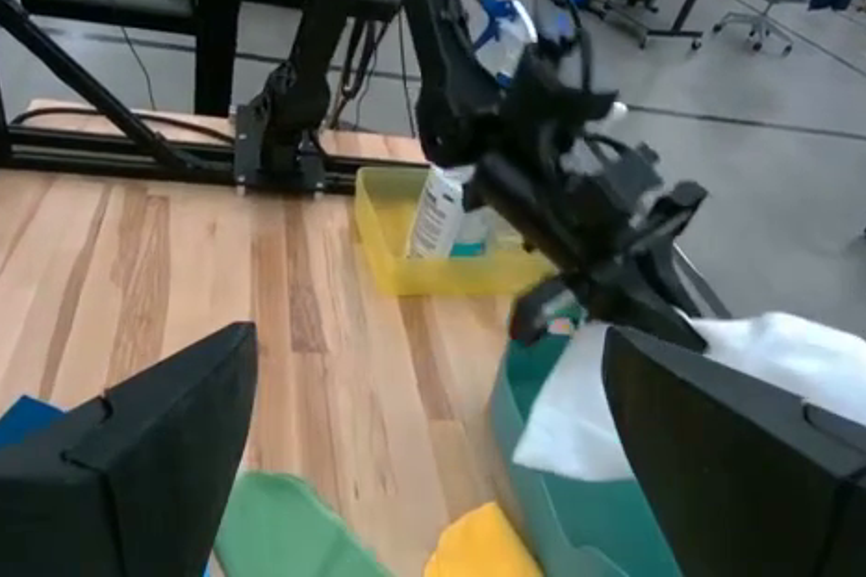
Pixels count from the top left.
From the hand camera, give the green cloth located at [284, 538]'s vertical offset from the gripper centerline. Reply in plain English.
Shift 34.1 cm down to line up.
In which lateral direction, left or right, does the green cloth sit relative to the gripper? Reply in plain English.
Left.
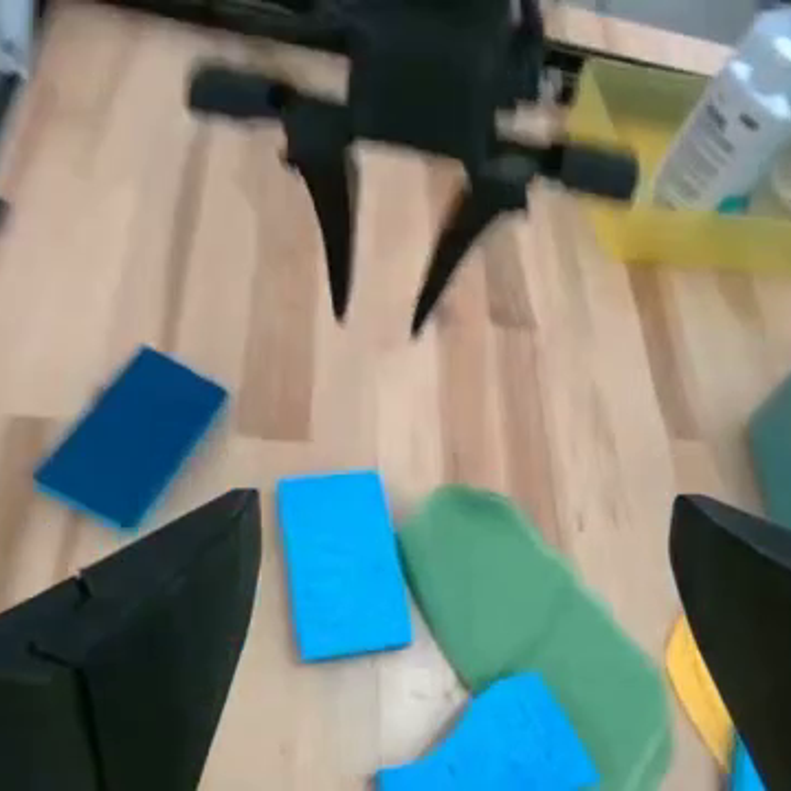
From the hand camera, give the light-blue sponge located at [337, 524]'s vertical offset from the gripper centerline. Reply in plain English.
Shift 15.7 cm down to line up.
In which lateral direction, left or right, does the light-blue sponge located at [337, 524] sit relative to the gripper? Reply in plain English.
Left.
